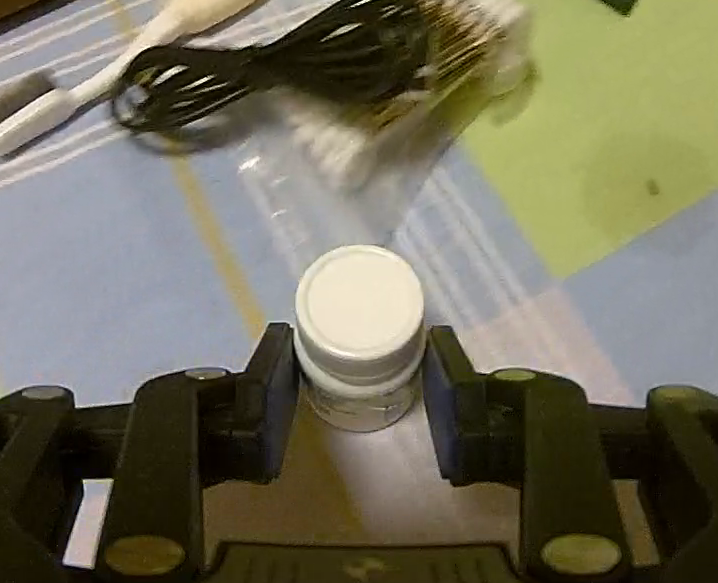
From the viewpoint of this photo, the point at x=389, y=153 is 19.6cm away.
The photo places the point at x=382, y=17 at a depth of 16.6cm.
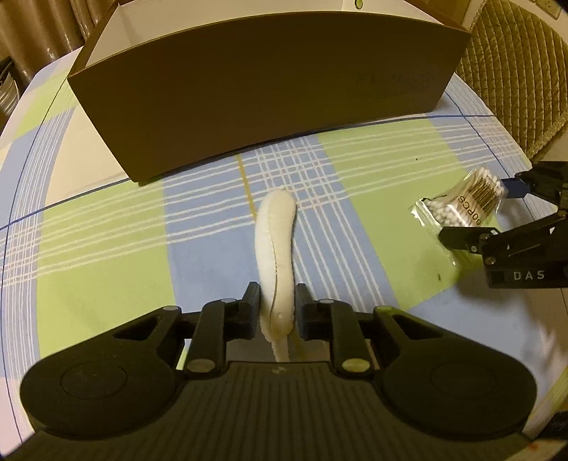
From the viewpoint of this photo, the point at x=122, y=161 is 16.6cm away.
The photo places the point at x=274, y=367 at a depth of 6.1cm.
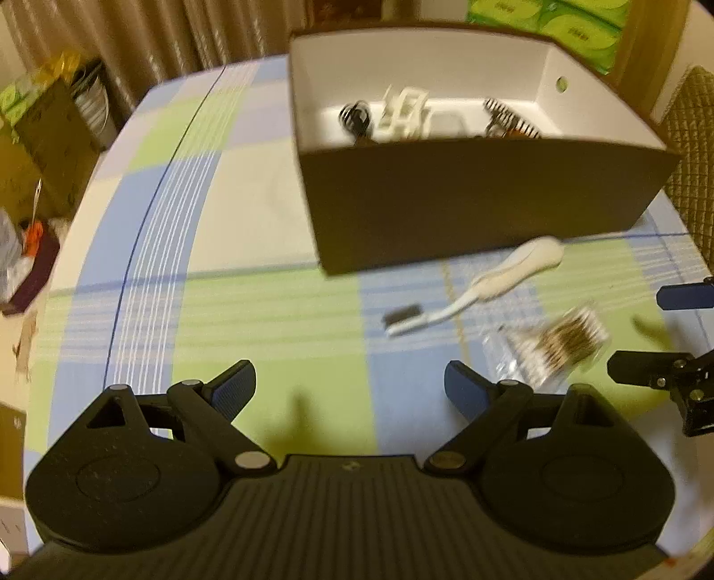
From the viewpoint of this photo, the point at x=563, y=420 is 6.7cm away.
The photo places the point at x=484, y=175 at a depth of 17.1cm.
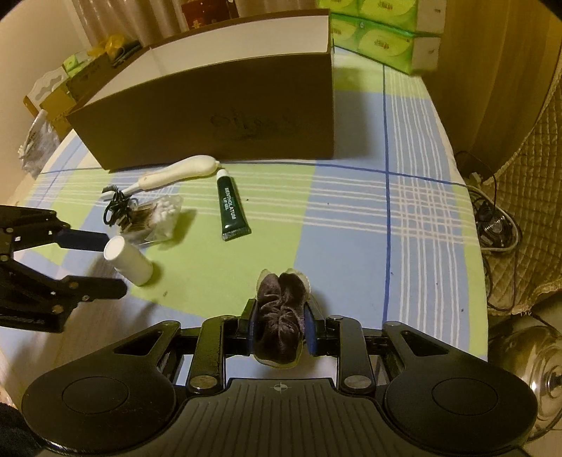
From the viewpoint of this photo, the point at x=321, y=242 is 21.2cm away.
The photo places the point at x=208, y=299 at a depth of 20.3cm.
